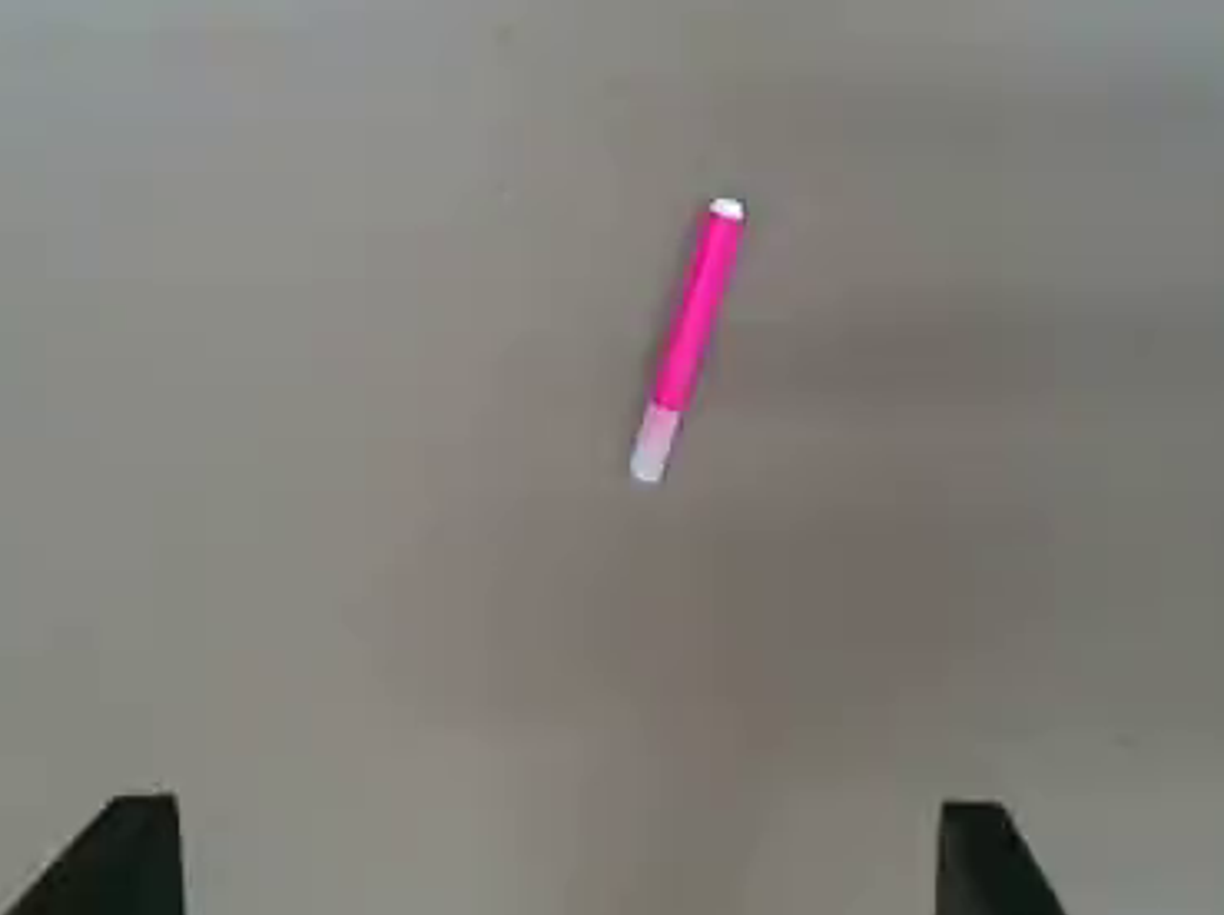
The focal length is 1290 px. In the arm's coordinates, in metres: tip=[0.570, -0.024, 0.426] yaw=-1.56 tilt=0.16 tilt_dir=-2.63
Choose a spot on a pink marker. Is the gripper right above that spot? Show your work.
Pink marker: at (721, 220)
Spot straight below the gripper: (556, 263)
Error right in the image ≈ 0.071 m
Error up in the image ≈ 0.019 m
Image right, in the arm's axes = (cos(yaw), sin(yaw)) = (cos(-1.56), sin(-1.56)) = (0.011, -1.000)
Image up, in the arm's axes = (-sin(yaw), cos(yaw)) = (1.000, 0.011)
Move = error right × image right + error up × image up = 0.071 × (0.011, -1.000) + 0.019 × (1.000, 0.011) = (0.020, -0.071) m
New position = tip + move = (0.570, -0.024) + (0.020, -0.071) = (0.590, -0.095) m
Length of the move = √(0.020² + (-0.071)²) = 0.074 m
Lined up (within 0.02 m)? 0.074 ≥ 0.02, so no
